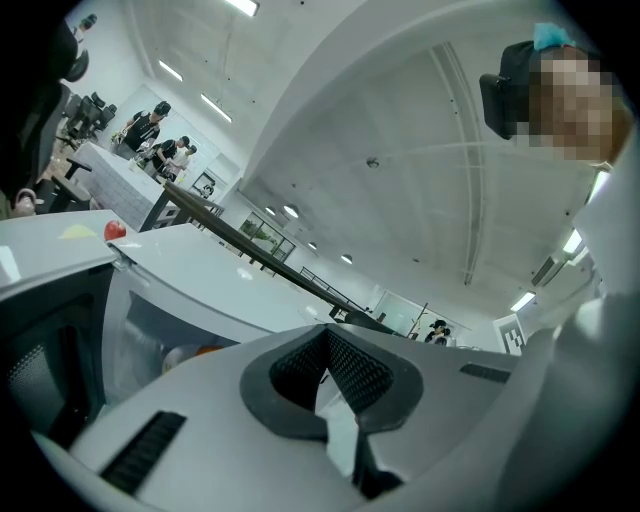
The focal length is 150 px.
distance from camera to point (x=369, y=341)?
Approximately 3.1 in.

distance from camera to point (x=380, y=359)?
Approximately 2.4 in.

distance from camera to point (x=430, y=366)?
Approximately 1.9 in.

